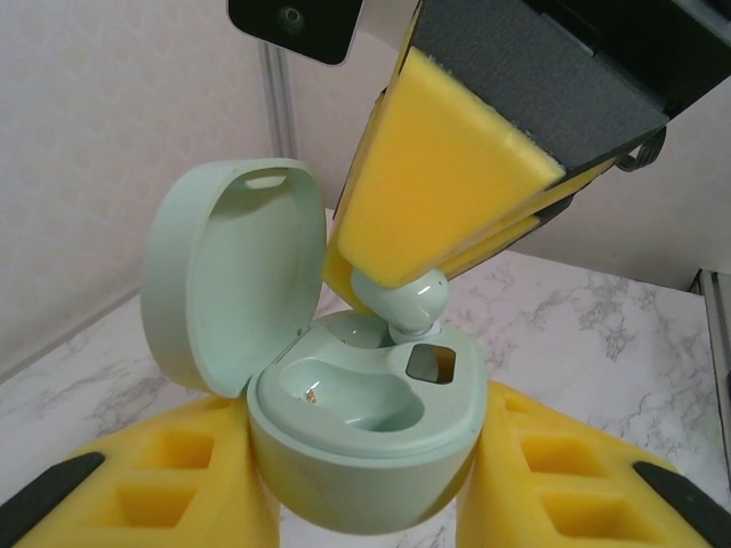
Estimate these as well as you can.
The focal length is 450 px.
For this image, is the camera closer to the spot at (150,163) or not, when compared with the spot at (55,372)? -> no
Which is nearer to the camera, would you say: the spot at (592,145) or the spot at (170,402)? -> the spot at (592,145)
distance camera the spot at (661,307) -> 0.577 metres
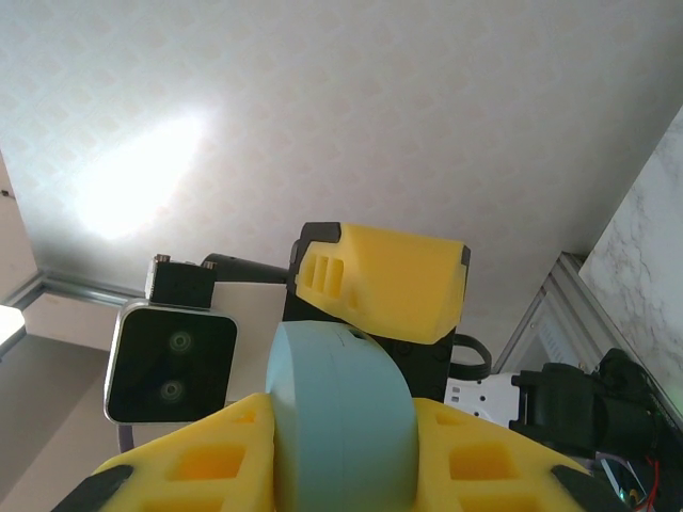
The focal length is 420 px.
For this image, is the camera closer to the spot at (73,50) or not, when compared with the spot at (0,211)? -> yes
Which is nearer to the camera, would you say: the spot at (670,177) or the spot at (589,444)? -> the spot at (589,444)
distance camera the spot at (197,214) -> 0.708 metres
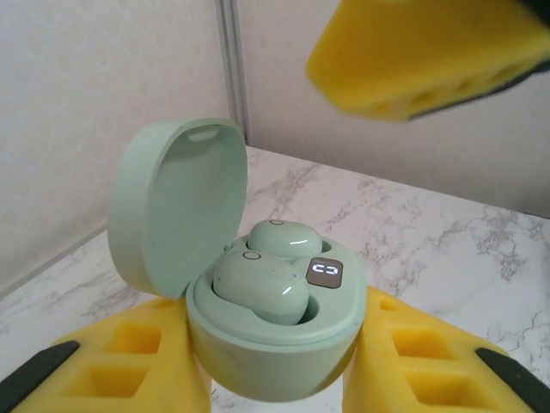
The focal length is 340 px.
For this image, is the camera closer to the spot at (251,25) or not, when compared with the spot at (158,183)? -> no
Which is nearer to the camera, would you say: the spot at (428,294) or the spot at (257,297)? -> the spot at (257,297)
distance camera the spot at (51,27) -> 0.461 metres
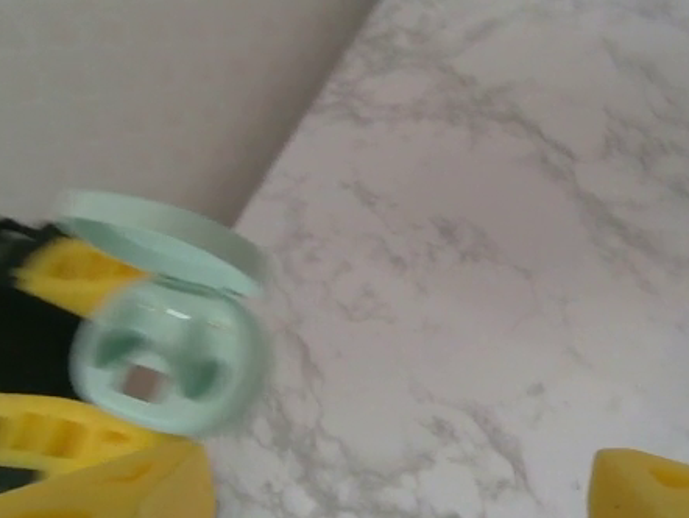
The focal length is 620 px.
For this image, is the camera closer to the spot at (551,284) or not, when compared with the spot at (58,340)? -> no
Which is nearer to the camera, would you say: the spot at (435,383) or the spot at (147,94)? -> the spot at (435,383)
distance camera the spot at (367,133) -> 0.706 metres
